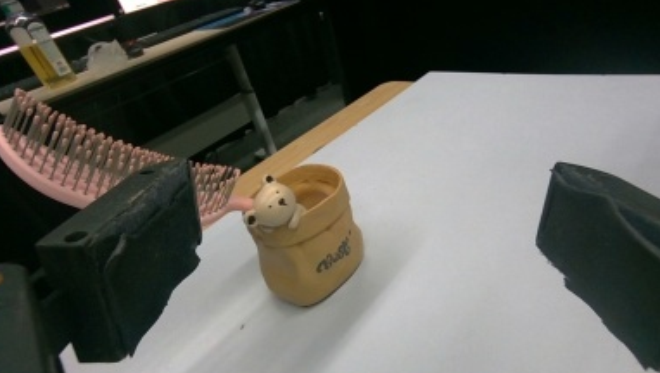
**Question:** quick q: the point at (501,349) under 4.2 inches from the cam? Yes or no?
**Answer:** No

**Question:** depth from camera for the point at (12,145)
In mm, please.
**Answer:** 176 millimeters

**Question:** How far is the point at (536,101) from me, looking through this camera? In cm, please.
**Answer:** 45.5 centimeters

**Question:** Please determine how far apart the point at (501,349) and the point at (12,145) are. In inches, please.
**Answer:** 10.8 inches

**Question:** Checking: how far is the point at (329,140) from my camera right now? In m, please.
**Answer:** 0.555 meters

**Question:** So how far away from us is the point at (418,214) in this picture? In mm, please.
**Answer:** 336 millimeters

